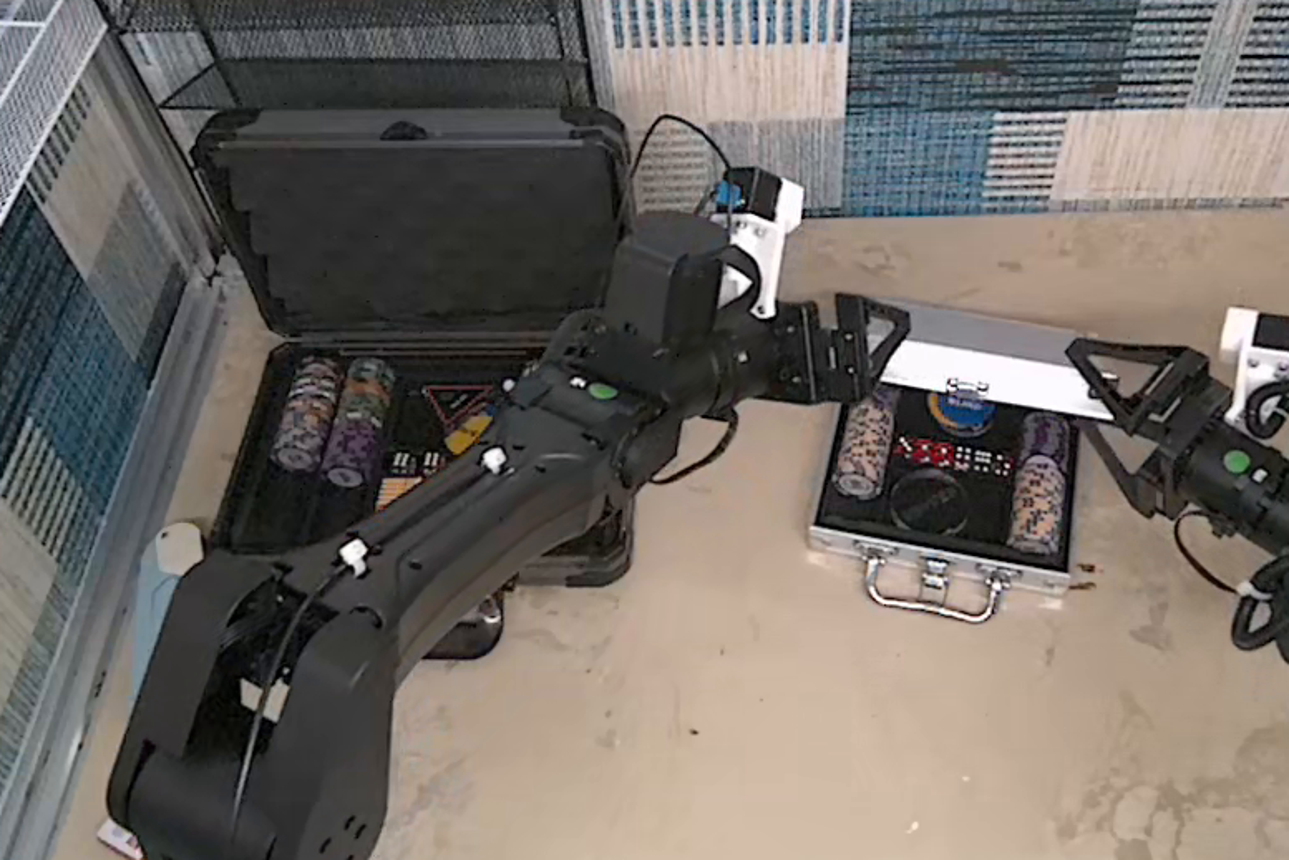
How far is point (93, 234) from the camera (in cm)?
108.6
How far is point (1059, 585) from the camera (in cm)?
96.7
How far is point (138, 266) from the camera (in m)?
1.17
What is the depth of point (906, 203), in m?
1.26
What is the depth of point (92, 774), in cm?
91.0
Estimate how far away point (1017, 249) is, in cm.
121.7
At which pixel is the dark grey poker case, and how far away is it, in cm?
(382, 271), 102.3 cm
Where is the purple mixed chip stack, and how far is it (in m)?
(352, 445), 1.021 m
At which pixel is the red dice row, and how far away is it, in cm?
(911, 447), 104.1 cm
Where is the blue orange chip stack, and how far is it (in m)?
(297, 444), 1.022 m
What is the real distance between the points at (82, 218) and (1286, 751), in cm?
104.4
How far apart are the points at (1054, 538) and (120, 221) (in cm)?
85.8
